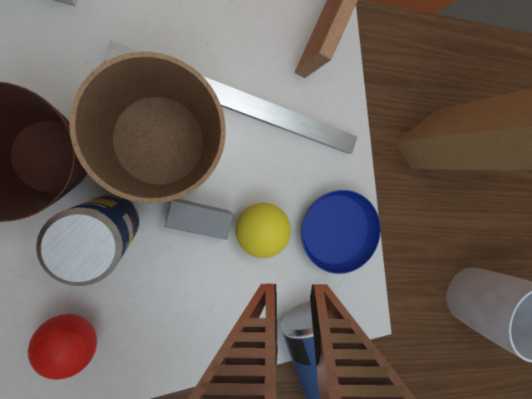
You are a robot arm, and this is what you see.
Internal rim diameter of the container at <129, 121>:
3.8 inches
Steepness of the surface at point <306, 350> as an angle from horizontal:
37 deg
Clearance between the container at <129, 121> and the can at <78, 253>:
0.6 inches
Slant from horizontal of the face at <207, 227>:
0 deg
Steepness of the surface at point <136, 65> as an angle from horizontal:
90 deg
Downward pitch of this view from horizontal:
76 deg
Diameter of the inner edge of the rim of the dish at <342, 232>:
3.6 inches
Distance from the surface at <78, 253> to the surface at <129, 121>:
6.6 inches
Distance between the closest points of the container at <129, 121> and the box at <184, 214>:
0.3 inches
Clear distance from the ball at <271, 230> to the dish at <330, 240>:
0.7 inches
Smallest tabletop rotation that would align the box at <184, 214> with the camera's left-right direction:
14 deg
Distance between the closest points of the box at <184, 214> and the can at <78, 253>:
1.0 inches
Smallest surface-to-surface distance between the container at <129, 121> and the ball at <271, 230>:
2.3 inches
